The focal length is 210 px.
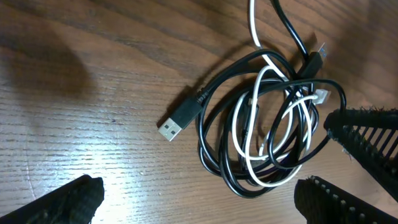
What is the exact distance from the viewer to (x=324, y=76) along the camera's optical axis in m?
0.221

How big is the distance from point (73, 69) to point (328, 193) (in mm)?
135

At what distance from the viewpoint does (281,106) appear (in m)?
0.184

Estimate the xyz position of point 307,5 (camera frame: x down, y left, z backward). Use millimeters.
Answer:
(-91, -93, -180)

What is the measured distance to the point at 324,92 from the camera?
208 mm

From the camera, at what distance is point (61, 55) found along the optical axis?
0.112m

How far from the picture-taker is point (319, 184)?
86 mm

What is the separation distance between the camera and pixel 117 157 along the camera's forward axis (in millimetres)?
145

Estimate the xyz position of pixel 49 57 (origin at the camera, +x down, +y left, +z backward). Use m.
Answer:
(-0.028, 0.077, -0.110)

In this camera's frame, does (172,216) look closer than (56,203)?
No

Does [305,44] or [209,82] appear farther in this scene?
[305,44]

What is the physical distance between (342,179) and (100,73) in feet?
1.176

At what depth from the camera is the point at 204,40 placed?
0.147 metres

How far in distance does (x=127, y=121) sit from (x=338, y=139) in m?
0.171

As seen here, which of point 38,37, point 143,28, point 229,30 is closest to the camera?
point 38,37

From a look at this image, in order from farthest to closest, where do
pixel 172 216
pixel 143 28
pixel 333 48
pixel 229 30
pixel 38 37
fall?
pixel 333 48
pixel 172 216
pixel 229 30
pixel 143 28
pixel 38 37

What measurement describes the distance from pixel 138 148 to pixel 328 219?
116 millimetres

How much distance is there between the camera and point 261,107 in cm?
19.2

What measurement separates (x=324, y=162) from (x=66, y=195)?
0.293 meters

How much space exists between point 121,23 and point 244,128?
0.116 metres

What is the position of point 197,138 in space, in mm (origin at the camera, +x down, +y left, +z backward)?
(21, 1, -170)

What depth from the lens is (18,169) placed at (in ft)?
0.393

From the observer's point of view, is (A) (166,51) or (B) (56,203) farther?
(A) (166,51)
